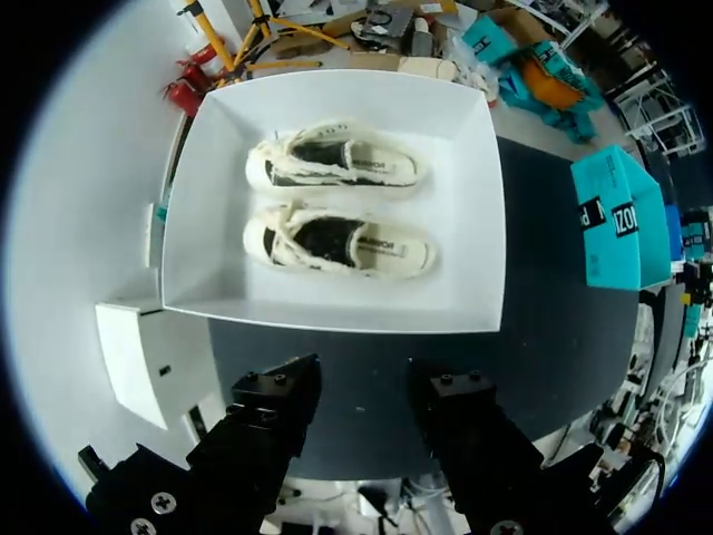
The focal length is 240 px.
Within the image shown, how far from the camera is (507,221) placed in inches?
13.71

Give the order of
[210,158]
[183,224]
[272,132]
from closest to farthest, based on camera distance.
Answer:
[183,224], [210,158], [272,132]

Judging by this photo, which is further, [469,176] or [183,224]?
[469,176]

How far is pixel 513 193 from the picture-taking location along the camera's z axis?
34.7 cm

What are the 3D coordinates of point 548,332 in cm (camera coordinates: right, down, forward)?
(36.6, 11.5, 35.1)

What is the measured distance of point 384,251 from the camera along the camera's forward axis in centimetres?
31.7

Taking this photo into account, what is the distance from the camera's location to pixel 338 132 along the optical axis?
0.264 m

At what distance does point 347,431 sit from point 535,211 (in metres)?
0.531

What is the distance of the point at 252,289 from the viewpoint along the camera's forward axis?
33.9 cm

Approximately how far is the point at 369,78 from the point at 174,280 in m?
0.342

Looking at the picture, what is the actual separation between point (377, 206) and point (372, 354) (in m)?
0.223

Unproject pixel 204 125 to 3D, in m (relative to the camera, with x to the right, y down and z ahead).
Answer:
(-0.220, -0.206, 0.220)

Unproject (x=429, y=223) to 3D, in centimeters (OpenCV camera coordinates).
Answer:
(9.9, -7.7, 34.1)

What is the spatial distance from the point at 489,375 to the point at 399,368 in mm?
171

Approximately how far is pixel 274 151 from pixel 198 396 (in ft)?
3.286

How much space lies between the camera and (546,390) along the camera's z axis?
0.352 metres

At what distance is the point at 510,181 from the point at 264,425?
47.1cm

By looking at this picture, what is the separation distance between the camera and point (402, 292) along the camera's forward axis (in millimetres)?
343

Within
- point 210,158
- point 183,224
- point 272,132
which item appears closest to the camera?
point 183,224

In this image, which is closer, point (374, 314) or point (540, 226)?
point (374, 314)

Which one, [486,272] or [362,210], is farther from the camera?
[362,210]

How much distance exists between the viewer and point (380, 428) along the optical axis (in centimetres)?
34.9

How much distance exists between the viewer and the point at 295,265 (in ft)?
0.898
